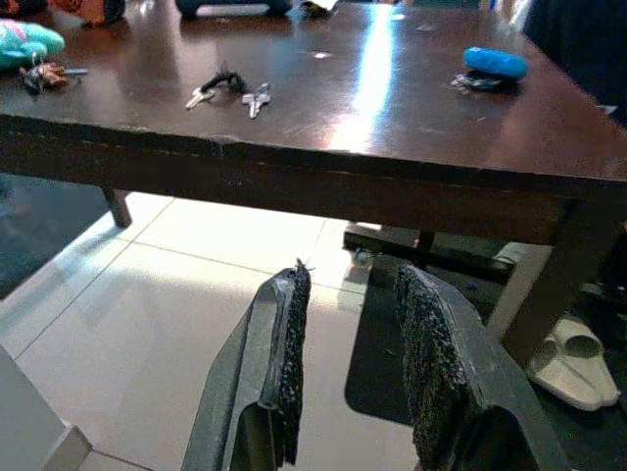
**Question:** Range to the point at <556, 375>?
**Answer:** 96.2 cm

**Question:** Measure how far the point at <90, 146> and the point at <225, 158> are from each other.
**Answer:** 12.2 cm

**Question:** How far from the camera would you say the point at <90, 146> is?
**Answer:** 33.3 cm

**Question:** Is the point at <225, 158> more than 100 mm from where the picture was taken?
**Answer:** yes

